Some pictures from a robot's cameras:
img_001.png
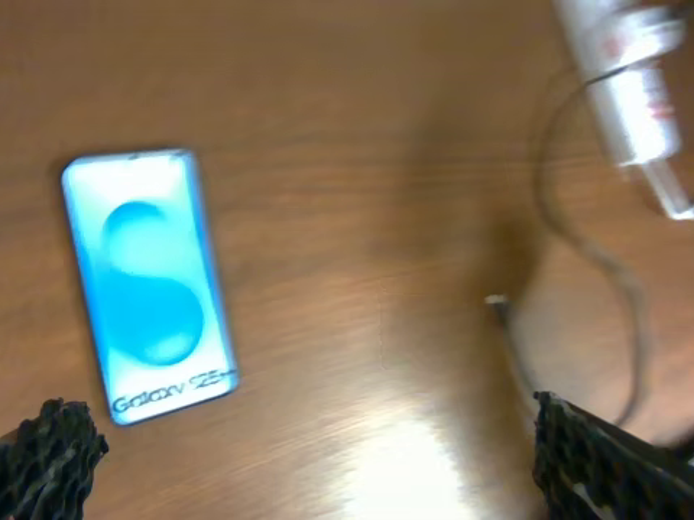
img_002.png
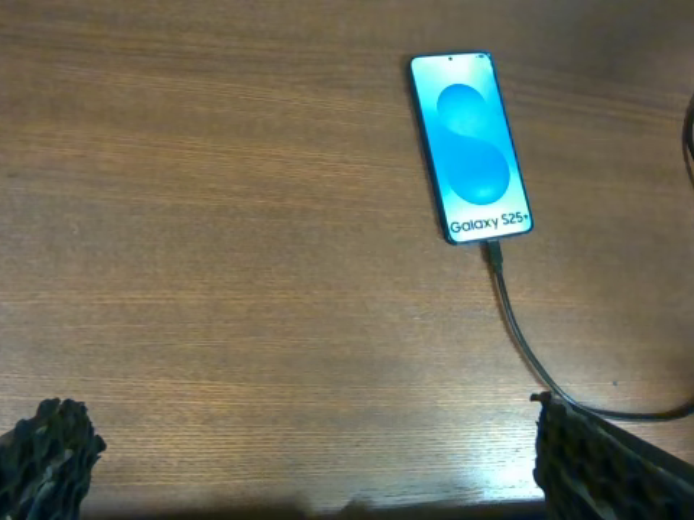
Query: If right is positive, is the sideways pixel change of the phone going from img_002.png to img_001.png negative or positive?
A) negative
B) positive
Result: A
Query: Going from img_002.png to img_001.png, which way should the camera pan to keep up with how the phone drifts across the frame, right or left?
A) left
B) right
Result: A
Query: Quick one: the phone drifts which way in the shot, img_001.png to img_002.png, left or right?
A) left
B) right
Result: B
